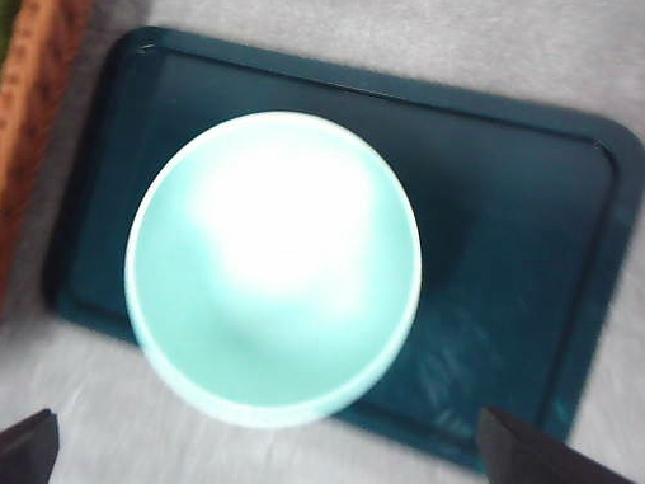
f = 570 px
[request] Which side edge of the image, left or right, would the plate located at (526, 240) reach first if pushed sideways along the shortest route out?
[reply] right
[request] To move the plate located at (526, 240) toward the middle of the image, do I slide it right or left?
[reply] left
